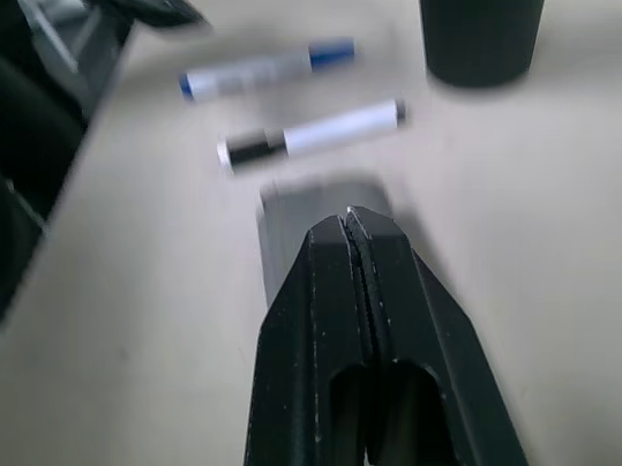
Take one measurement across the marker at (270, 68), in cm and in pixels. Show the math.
Actual size: about 13.1 cm
Edges: (181, 89), (355, 50)
Size in pixels = sqrt((355 - 181)^2 + (89 - 50)^2) = 178 px
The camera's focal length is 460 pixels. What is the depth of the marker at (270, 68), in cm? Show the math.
Depth = focal length * actual size / size in pixels = 460 * 13.1 / 178 = 33.9 cm
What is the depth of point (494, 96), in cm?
26.3
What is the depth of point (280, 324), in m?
0.065
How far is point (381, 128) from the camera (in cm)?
26.8
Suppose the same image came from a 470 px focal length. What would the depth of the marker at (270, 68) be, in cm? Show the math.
Depth = focal length * actual size / size in pixels = 470 * 13.1 / 178 = 34.6 cm
